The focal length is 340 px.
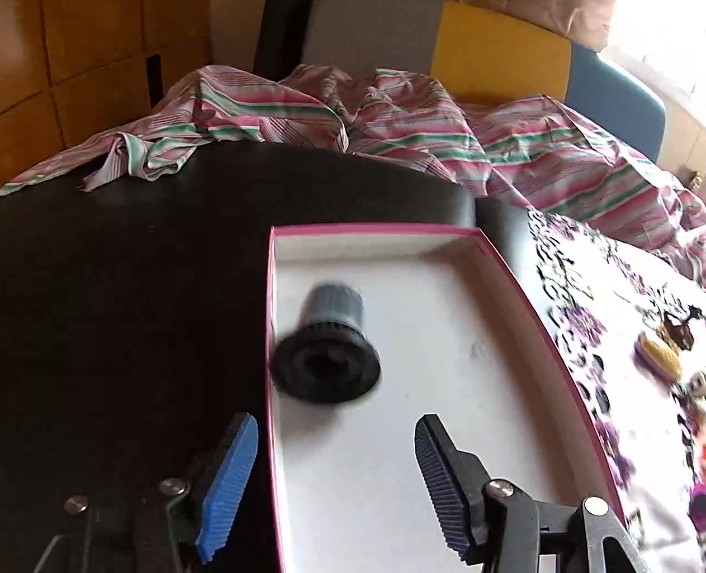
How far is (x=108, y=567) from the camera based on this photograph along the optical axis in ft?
0.123

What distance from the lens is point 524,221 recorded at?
0.404m

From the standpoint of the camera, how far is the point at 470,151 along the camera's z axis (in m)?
0.582

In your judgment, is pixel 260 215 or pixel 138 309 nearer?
pixel 138 309

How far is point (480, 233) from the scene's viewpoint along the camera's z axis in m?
0.295

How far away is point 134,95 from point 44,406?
1.067 metres

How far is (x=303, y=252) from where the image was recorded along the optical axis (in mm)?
280

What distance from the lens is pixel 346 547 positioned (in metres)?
0.134

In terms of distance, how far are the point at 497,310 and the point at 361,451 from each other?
163mm

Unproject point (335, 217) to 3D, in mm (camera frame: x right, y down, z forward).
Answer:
(-17, -72, 353)

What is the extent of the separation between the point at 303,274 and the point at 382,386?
11.4cm

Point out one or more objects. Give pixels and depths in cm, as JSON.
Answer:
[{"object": "black ribbed plastic cylinder", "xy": [326, 342], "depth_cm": 17.4}, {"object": "pink-rimmed white box", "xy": [449, 407], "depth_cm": 19.9}]

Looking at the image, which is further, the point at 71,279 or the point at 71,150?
the point at 71,150

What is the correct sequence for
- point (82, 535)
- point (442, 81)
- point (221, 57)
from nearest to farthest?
point (82, 535) < point (442, 81) < point (221, 57)

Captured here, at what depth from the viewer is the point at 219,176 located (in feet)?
1.337

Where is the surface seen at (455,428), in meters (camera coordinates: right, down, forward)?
(0.064, 0.084, 0.190)

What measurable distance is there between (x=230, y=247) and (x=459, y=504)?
0.288m

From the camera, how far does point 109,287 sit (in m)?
0.252
